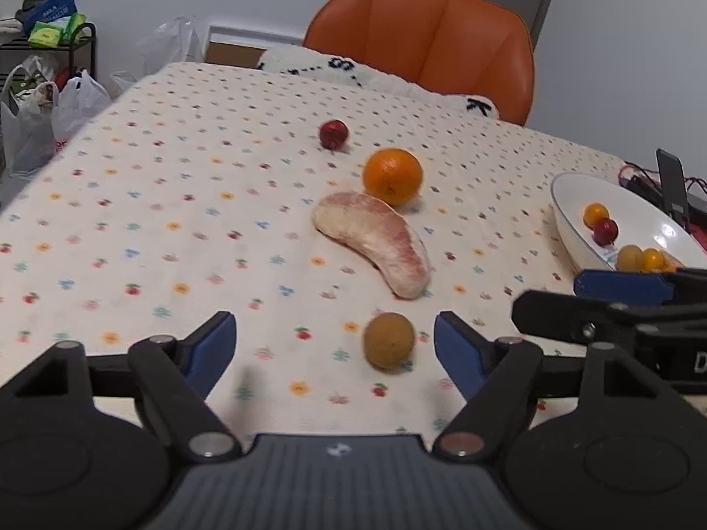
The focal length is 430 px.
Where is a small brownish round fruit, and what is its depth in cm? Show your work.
Location: (389, 341)
Opposite edges: (380, 371), (396, 313)
Apparent span = √((396 − 380)² + (371 − 313)²) = 60 px
Physical span ≈ 2.9 cm
Depth = focal length × physical span / apparent span = 430 × 2.9 / 60 = 20.8 cm
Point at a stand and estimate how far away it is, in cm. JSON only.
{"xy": [671, 184], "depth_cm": 43.9}
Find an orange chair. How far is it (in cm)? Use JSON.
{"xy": [430, 41], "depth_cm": 84.5}
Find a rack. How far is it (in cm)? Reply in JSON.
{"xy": [26, 62], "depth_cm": 137.6}
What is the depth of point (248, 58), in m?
1.591
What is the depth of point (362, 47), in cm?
85.4
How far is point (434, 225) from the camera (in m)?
0.310
